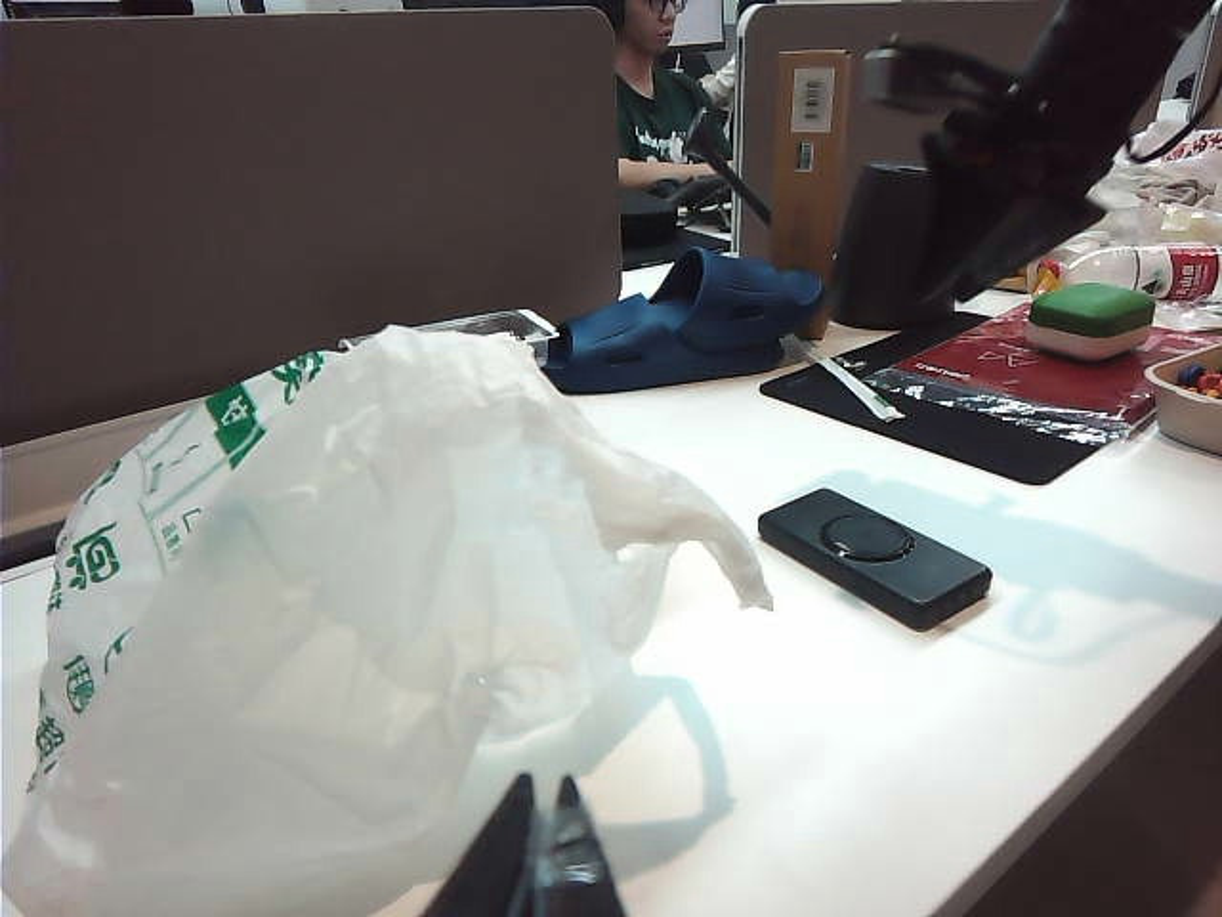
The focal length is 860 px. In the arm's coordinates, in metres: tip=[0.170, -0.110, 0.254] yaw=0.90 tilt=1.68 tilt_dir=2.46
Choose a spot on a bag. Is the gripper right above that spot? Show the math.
Bag: pixel (344, 631)
Where the gripper would land: below the image
Error right in the image ≈ -0.108 m
Error up in the image ≈ 0.197 m
Image right, in the arm's axes = (cos(yaw), sin(yaw)) = (cos(0.90), sin(0.90)) = (0.622, 0.783)
Image up, in the arm's axes = (-sin(yaw), cos(yaw)) = (-0.783, 0.622)
Move = error right × image right + error up × image up = -0.108 × (0.622, 0.783) + 0.197 × (-0.783, 0.622) = (-0.221, 0.038) m
New position = tip + move = (0.170, -0.110) + (-0.221, 0.038) = (-0.051, -0.072) m
Distance to move = √((-0.221)² + 0.038²) = 0.224 m
Lined up (within 0.02 m)? 0.224 ≥ 0.02, so no
